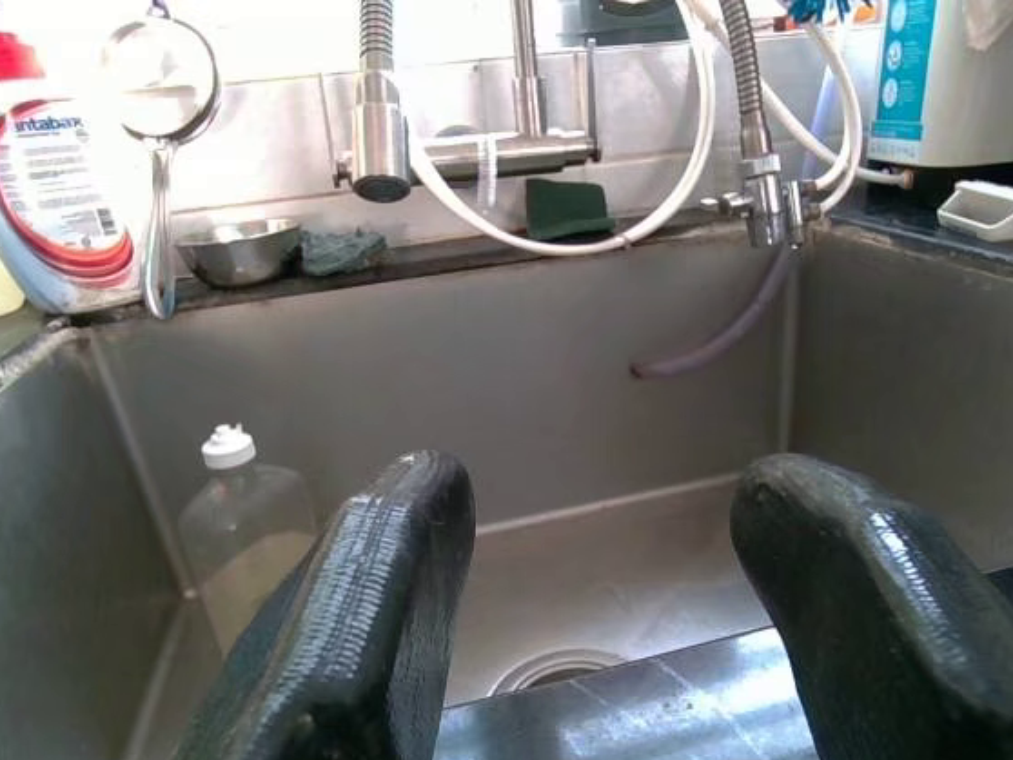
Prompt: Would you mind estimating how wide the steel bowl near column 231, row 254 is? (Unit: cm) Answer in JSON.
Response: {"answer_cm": 7.2}

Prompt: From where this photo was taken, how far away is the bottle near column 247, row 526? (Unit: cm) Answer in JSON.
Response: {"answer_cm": 44.0}

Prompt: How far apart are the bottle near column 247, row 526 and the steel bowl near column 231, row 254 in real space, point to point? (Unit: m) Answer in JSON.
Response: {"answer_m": 0.176}

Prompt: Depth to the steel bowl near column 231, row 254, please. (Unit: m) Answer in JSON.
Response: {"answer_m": 0.472}

